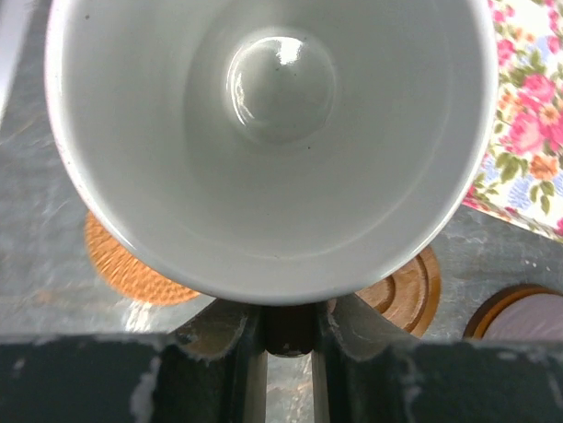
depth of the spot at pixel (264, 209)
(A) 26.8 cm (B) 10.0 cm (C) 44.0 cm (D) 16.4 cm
B

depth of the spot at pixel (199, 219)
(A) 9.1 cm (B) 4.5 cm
A

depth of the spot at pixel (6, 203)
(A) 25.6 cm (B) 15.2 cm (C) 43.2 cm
A

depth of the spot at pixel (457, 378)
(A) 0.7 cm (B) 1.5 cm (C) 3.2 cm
C

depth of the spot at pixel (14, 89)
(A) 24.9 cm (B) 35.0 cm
A

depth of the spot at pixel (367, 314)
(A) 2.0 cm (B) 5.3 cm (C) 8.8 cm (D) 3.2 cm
C

